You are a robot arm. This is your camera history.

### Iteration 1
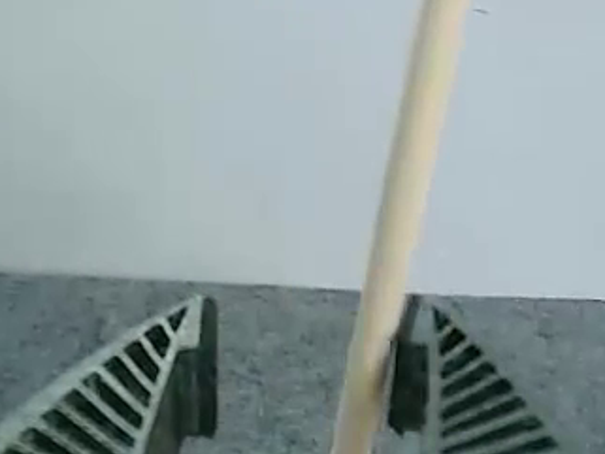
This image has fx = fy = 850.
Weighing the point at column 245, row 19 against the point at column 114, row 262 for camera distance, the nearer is the point at column 245, row 19.
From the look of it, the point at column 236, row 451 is 38.7 cm from the camera.
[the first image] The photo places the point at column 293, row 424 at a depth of 40.3 cm.
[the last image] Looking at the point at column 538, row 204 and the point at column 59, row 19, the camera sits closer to the point at column 59, row 19.

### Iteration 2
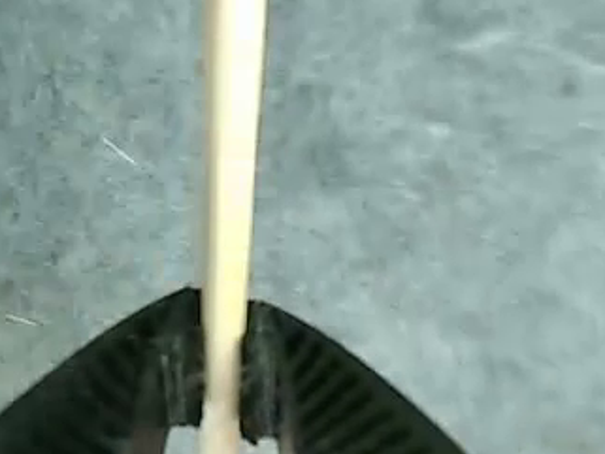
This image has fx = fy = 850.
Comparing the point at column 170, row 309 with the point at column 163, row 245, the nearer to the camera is the point at column 170, row 309.
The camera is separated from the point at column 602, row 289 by 22.8 cm.

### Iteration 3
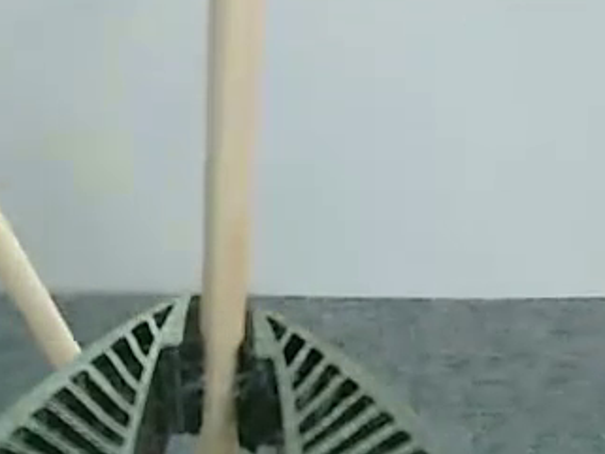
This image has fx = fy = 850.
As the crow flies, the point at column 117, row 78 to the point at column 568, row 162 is 23.4 cm.
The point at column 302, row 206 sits 45.5 cm from the camera.

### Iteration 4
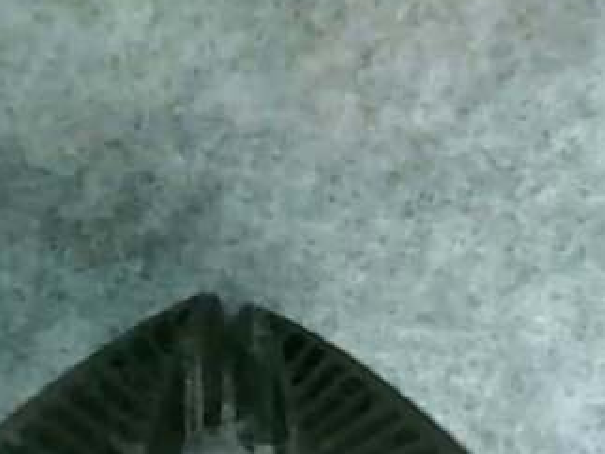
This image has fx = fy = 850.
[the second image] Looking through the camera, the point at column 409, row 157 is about 20.6 cm away.
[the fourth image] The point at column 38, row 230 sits 14.7 cm from the camera.
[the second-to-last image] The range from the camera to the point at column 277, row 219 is 45.9 cm.
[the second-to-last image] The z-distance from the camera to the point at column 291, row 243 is 47.1 cm.
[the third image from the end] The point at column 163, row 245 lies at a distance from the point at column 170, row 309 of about 8.7 cm.
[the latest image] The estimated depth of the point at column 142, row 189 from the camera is 14.8 cm.
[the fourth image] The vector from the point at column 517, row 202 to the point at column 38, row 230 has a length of 8.3 cm.
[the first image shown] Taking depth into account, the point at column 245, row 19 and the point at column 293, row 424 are 19.4 cm apart.
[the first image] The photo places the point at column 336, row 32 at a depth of 42.2 cm.
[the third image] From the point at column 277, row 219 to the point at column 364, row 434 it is 35.9 cm.
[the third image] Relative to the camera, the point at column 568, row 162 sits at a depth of 45.3 cm.
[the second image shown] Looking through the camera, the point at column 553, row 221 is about 21.7 cm away.
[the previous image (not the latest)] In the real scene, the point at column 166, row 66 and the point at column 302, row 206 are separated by 10.5 cm, point to point.
